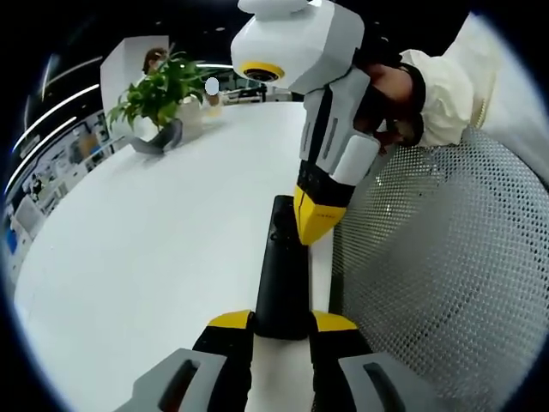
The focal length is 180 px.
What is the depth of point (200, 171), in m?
0.302
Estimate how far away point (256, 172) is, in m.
0.287
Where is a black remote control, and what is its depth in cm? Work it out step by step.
Position in the image: (279, 270)
Endpoints: (263, 266), (308, 269)
Size in pixels = sqrt((308 - 263)**2 + (269 - 266)**2) = 45 px
True size ~ 3.7 cm
Depth = focal length * true size / size in pixels = 180 * 3.7 / 45 = 14.8 cm
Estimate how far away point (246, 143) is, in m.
0.397
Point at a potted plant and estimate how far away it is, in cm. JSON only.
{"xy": [159, 90], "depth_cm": 32.9}
